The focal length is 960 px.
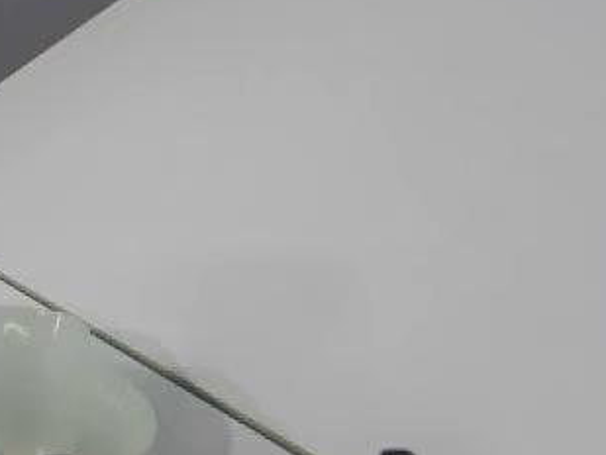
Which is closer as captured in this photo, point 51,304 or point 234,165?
point 51,304

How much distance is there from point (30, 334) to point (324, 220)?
0.545 feet

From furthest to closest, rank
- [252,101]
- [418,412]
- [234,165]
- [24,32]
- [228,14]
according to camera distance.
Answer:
[24,32]
[228,14]
[252,101]
[234,165]
[418,412]

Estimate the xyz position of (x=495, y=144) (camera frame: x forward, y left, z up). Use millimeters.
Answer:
(511, -99, 43)

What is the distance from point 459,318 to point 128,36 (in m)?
0.428

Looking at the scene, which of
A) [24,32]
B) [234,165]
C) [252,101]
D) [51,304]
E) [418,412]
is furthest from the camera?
[24,32]

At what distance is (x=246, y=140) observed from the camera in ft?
1.904

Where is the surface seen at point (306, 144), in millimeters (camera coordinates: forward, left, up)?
(559, -2, 48)

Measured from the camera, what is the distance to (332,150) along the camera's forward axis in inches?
21.52

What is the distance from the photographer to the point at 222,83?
2.112 feet

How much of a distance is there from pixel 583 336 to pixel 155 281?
0.214m

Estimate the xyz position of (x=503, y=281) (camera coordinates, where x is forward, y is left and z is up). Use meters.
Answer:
(0.431, -0.088, -0.024)

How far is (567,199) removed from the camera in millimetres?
463

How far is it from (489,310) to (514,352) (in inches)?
1.06

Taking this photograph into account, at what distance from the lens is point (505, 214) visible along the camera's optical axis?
1.527 ft

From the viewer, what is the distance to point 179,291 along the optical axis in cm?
48.5

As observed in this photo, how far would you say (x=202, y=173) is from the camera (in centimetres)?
56.5

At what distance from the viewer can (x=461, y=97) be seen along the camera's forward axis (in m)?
0.553

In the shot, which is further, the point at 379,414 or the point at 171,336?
the point at 171,336

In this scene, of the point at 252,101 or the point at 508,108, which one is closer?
the point at 508,108

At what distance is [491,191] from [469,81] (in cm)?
10.5

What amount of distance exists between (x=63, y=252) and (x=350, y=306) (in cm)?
18.6

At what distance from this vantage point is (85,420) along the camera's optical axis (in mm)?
386
